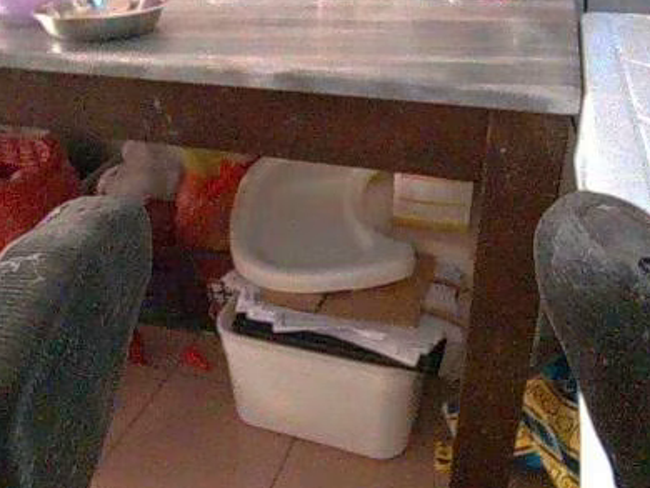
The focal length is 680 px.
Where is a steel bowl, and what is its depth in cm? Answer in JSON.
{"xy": [84, 25], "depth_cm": 64.2}
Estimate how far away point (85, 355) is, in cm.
7.4
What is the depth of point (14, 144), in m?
1.000
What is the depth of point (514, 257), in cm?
56.1
